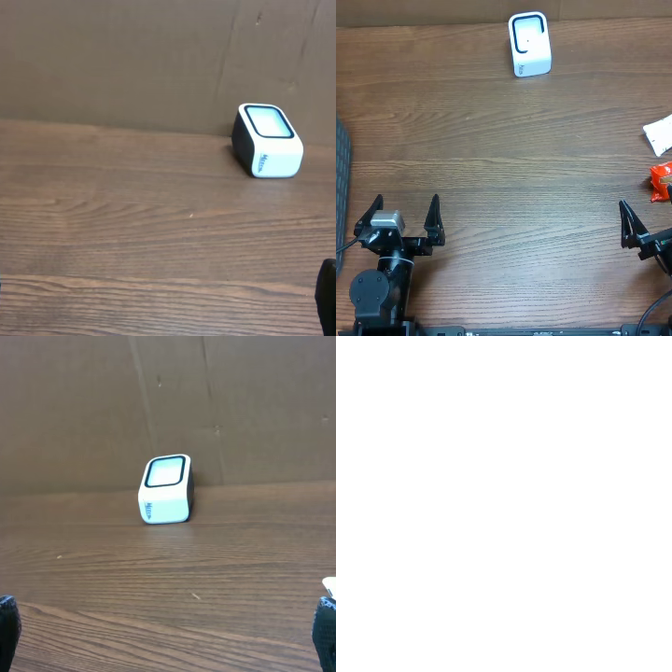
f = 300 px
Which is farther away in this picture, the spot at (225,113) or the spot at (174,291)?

the spot at (225,113)

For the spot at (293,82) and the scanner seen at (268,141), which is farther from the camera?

the spot at (293,82)

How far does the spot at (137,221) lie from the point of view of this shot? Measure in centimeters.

37.2 centimetres

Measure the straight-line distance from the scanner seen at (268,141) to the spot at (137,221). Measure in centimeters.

25.4 centimetres

